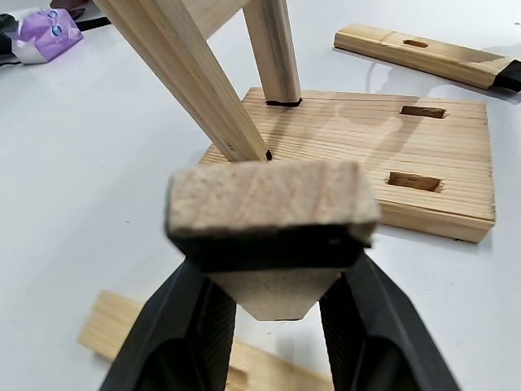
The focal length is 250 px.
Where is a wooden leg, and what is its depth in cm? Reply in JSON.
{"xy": [266, 15], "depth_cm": 21.2}
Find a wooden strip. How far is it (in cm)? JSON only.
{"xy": [476, 68], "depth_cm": 25.1}
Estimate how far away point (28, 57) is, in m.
0.524
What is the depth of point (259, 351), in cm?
14.8
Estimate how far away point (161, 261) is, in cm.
20.2
